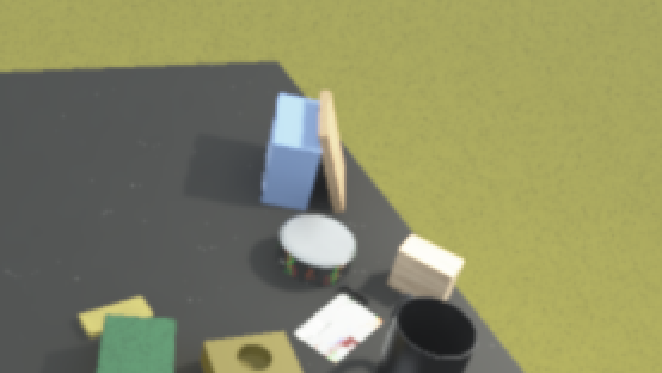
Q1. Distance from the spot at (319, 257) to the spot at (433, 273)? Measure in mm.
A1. 123

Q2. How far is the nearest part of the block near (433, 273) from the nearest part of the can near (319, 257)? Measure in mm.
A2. 43

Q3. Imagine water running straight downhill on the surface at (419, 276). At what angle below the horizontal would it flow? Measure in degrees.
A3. 89

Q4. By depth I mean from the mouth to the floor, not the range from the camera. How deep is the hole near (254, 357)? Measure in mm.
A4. 14

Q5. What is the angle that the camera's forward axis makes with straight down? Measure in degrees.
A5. 56

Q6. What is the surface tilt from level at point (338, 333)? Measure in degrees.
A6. 0

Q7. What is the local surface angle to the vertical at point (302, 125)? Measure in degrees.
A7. 90

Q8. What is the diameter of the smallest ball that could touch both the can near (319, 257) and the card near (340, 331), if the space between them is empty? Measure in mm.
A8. 16

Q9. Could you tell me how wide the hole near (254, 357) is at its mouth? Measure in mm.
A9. 33

